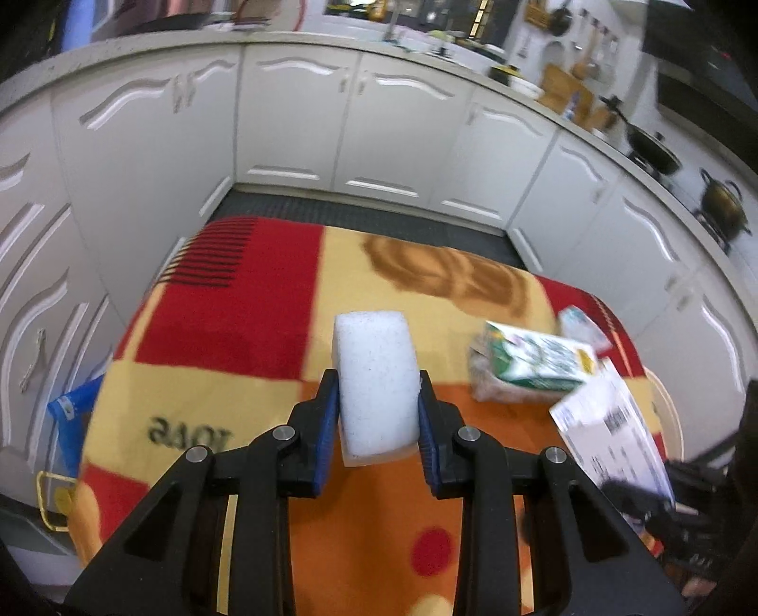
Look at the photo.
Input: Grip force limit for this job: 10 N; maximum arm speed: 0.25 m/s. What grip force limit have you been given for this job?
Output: 10 N
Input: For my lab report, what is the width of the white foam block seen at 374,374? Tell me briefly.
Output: I'd say 3.0 centimetres.
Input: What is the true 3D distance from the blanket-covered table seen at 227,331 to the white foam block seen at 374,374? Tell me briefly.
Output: approx 13.4 centimetres
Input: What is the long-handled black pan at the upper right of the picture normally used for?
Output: It is normally used for frying or cooking food on a stove.
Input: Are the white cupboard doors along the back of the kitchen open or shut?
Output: They are shut.
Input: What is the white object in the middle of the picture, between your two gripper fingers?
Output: It is a white, rectangular block that looks like foam or sponge.
